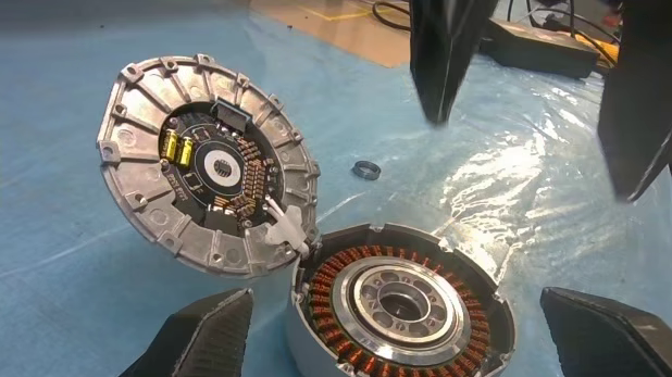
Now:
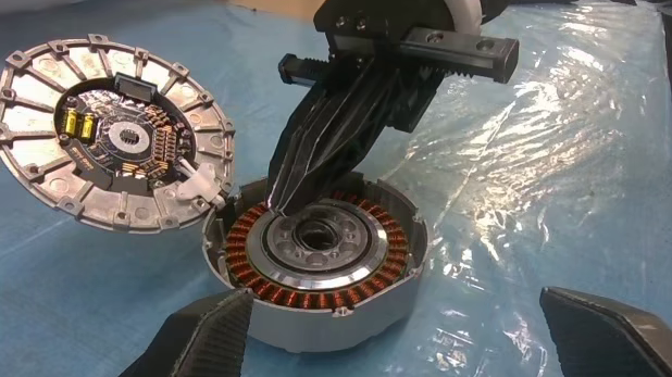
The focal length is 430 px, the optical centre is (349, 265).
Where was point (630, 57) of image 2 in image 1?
hidden
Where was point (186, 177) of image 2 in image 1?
[274, 219]
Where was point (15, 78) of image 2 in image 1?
[125, 93]
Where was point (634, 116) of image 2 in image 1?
[648, 206]
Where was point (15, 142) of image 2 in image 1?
[121, 164]
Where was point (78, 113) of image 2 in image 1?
[178, 136]
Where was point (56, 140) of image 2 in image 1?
[158, 166]
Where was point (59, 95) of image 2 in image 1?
[164, 115]
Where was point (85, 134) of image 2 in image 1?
[183, 160]
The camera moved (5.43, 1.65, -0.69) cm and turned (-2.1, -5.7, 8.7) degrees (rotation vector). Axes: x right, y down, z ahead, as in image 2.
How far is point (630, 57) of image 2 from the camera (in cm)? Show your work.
Same point in image 1: hidden, so can't triangulate
Depth ≈ 49.6 cm
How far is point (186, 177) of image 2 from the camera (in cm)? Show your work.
Same point in image 1: (274, 219)
Lens distortion: small
Corrected for the turn = (274, 219) rotated by (2.1, 5.7, -8.7) degrees = (310, 212)
Parallax in x = 310 − 186 = 124 px
Pixels from centre = 310 − 349 = -39 px
Depth = (focal length × move right − pixels from centre × move ahead) ÷ parallax = (430 × 5.43 − (-39) × (-0.69)) ÷ 124 = (2334.9 − 26.91) ÷ 124 = 2307.99 ÷ 124 = 18.6 cm
